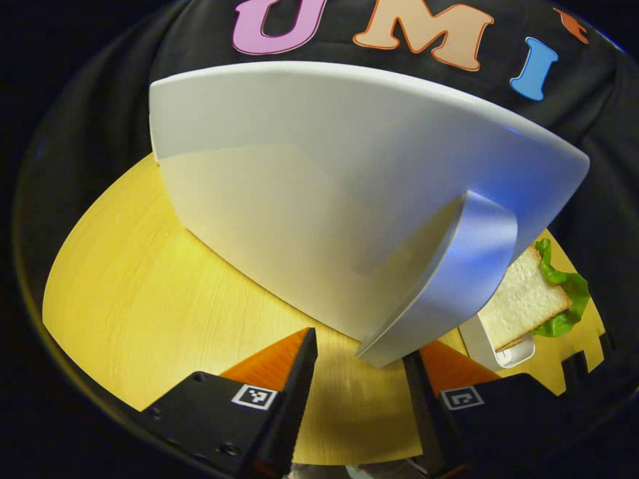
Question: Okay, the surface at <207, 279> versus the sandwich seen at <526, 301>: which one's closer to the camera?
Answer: the sandwich seen at <526, 301>

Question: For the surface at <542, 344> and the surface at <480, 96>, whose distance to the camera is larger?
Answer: the surface at <480, 96>

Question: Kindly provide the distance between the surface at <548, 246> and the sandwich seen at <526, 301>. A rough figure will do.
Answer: 3 inches

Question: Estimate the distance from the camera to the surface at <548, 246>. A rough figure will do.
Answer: 6 inches

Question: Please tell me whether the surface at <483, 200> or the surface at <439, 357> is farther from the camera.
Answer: the surface at <439, 357>

